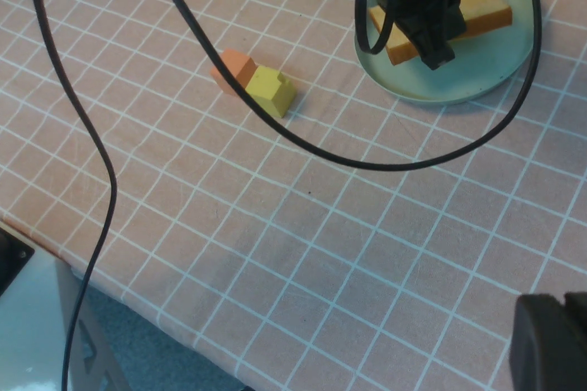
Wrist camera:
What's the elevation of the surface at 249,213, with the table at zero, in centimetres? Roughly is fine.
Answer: It's 0 cm up.
